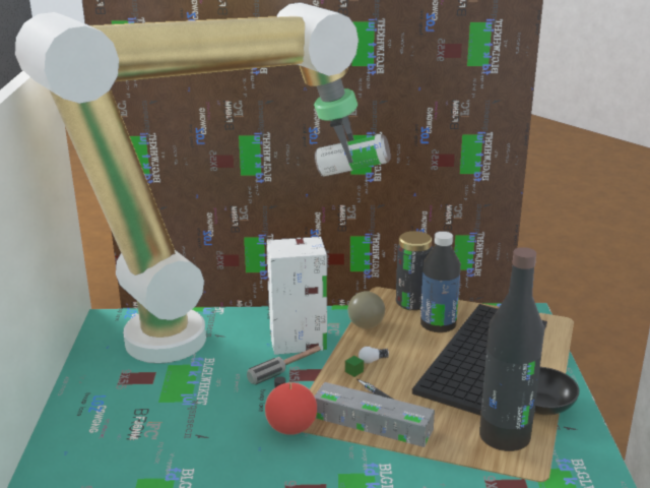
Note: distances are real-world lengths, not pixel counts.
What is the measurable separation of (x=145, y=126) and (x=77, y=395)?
61.7 centimetres

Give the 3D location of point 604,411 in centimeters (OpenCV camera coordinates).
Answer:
(81.8, 48.9, 245.3)

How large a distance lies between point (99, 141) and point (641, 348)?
2.092 m

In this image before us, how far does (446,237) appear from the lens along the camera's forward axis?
4.738 feet

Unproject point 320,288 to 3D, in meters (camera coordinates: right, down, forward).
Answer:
(-0.007, 0.073, 1.403)

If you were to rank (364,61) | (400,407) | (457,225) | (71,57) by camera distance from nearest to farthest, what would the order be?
(71,57) < (400,407) < (364,61) < (457,225)

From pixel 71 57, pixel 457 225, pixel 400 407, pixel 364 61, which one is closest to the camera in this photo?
pixel 71 57

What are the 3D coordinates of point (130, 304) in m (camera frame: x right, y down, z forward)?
(-0.435, 0.135, 1.924)

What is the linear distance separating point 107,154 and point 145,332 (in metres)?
0.339

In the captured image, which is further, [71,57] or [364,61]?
[364,61]

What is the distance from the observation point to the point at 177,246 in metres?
1.862

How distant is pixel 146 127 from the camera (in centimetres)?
174.3

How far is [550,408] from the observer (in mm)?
1249

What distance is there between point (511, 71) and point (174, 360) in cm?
87.1

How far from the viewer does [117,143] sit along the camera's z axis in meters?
1.256

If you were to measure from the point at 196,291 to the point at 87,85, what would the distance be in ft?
1.289

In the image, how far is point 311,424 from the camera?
1241 millimetres

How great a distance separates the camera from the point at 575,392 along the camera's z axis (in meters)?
1.293

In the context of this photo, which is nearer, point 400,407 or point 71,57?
point 71,57

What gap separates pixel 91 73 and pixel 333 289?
2.878ft

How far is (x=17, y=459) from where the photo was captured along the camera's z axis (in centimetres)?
120.8

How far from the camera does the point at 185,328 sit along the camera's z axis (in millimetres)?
1458
